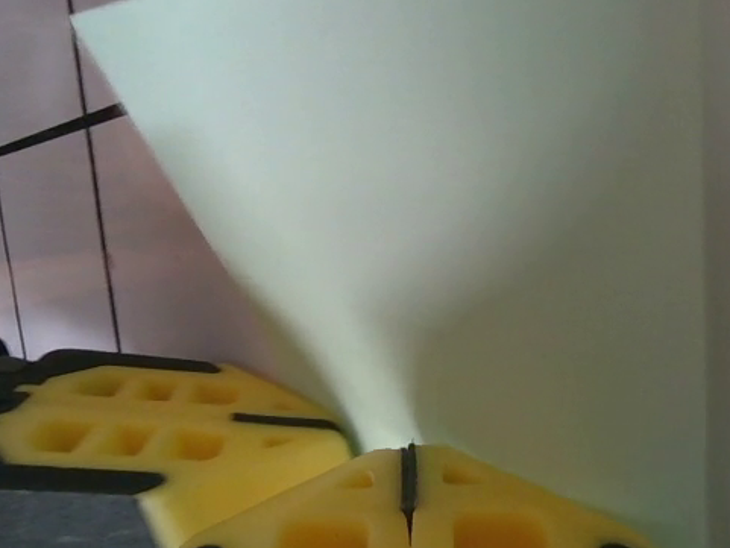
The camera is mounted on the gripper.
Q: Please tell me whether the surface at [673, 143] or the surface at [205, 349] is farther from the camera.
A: the surface at [205, 349]
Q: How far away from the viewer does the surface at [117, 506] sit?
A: 0.095m
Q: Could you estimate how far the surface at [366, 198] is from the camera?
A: 0.112m
